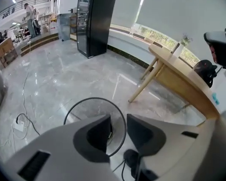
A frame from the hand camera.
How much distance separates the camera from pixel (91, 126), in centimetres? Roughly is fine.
7 cm
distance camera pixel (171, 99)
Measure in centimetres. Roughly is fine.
68 cm
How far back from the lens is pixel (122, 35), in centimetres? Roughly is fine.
85 cm
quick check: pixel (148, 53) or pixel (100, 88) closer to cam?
pixel (100, 88)
